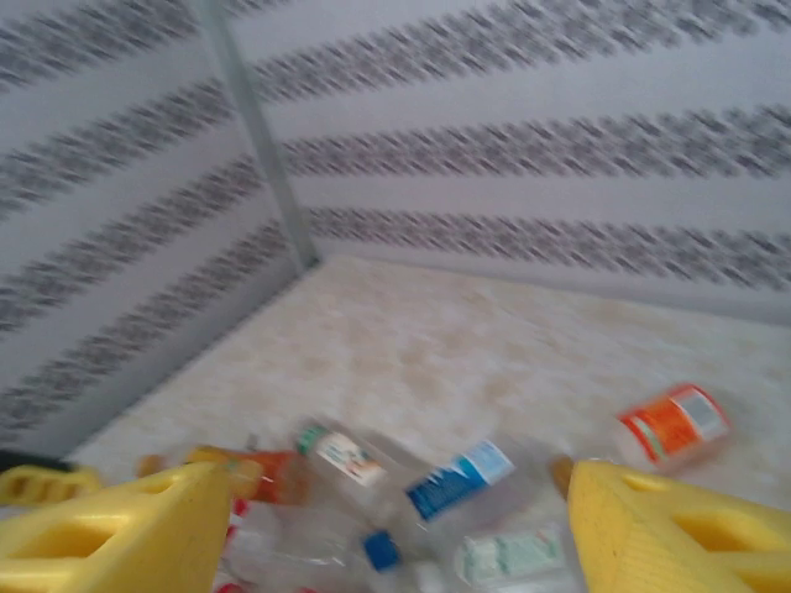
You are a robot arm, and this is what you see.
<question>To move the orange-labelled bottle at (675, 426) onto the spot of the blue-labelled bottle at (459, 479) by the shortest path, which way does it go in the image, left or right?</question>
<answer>left</answer>
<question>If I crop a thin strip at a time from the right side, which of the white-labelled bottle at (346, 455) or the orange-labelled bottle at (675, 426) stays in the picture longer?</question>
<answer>the white-labelled bottle</answer>
